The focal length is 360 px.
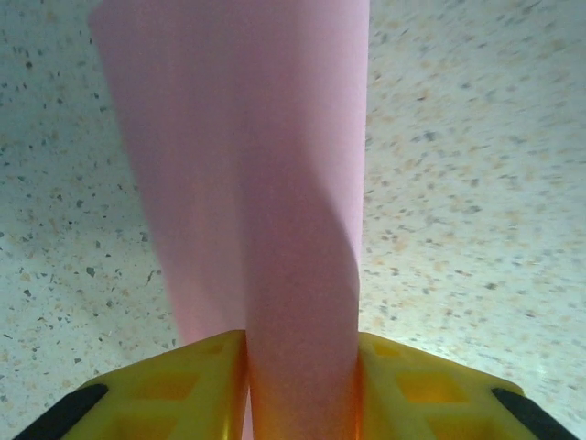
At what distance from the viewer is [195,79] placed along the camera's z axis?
5.63 inches

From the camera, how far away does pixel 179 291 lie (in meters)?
0.153

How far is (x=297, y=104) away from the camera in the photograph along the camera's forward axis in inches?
2.91

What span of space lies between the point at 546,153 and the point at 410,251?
0.075 metres

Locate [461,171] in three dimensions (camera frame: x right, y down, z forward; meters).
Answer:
(0.074, -0.021, 0.156)

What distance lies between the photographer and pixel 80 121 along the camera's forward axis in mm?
144

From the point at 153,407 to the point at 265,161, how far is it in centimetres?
5.0

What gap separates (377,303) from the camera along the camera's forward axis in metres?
0.160

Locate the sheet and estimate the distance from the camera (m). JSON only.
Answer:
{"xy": [275, 183], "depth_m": 0.076}

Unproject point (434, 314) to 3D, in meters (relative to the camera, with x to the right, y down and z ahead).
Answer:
(0.065, 0.044, 0.162)

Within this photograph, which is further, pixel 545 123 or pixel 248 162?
pixel 545 123

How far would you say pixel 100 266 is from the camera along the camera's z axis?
15.0cm

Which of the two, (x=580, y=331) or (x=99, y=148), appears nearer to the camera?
(x=99, y=148)

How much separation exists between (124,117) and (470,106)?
14.6 centimetres

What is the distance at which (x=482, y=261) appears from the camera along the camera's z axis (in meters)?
0.161

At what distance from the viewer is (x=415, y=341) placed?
0.163m

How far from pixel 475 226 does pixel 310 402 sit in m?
0.118

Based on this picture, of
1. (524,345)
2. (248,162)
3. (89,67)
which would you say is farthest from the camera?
(524,345)
